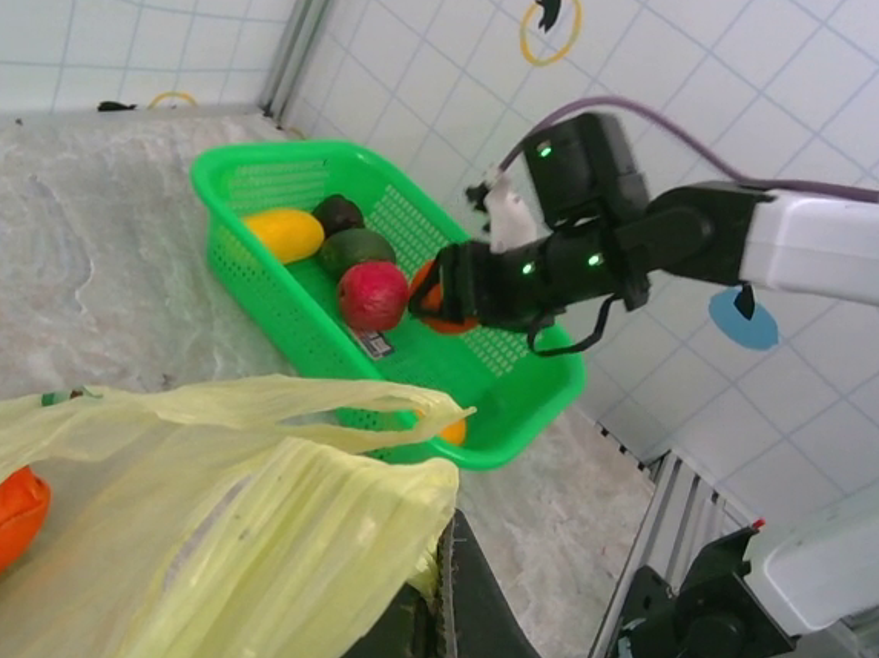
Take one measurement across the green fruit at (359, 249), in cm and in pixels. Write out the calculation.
Physical size ≈ 7.4 cm
Edges: (320, 260), (388, 241)
Size in pixels = √((388 - 320)² + (260 - 241)²) = 71 px
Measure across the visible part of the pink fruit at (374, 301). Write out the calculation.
Physical size ≈ 6.7 cm
Edges: (374, 261), (374, 330)
Size in pixels = 330 - 261 = 69 px
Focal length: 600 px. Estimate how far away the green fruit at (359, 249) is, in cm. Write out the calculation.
Depth = focal length · physical size / size in pixels = 600 · 7.4 / 71 = 62.5 cm
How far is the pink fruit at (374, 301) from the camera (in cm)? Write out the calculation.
Depth = focal length · physical size / size in pixels = 600 · 6.7 / 69 = 58.3 cm
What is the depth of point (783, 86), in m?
0.583
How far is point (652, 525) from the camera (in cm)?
64.2
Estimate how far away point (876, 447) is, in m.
0.647
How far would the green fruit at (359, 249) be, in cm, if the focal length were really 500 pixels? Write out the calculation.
Depth = focal length · physical size / size in pixels = 500 · 7.4 / 71 = 52.1 cm
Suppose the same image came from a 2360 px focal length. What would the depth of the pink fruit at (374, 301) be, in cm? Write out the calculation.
Depth = focal length · physical size / size in pixels = 2360 · 6.7 / 69 = 229.2 cm
